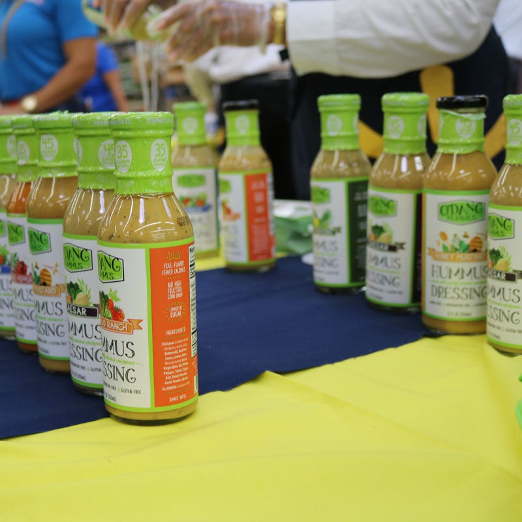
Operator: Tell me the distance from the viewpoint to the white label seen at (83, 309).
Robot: 91.4 centimetres
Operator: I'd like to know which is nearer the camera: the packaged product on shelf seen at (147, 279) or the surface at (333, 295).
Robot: The packaged product on shelf seen at (147, 279)
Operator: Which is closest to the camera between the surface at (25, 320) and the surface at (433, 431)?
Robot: The surface at (433, 431)
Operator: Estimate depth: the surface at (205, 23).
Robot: 138.5 centimetres
